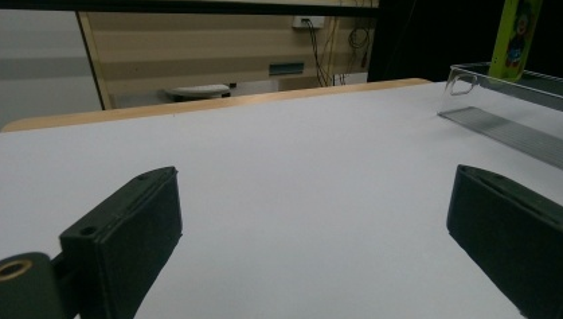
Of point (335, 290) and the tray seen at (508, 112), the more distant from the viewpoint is the tray seen at (508, 112).
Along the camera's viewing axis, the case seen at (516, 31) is 36.1cm out.
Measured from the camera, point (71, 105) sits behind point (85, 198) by 96.9cm.
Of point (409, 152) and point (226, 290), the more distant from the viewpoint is point (409, 152).
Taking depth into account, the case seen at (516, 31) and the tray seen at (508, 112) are 10.1cm apart.
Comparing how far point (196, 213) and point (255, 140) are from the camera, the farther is point (255, 140).
